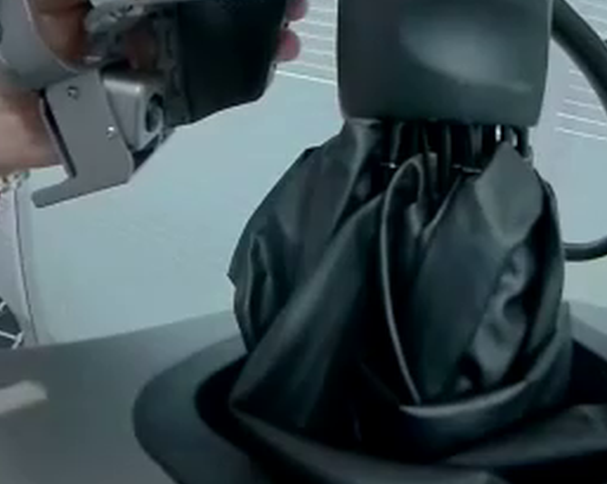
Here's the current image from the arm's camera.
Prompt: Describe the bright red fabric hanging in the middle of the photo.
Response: The fabric there is black rather than red, and it hangs in loose, slightly shiny folds.

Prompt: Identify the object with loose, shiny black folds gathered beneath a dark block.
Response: It looks like a folded black umbrella with its handle at the top.

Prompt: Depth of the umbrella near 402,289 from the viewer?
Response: 75 mm.

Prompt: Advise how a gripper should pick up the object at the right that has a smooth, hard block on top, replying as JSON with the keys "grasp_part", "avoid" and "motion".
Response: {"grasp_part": "the smooth, hard block at the top", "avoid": "the loose folds and thin rods below it", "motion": "close firmly on the block, then lift straight up slowly so the folds don't snag"}

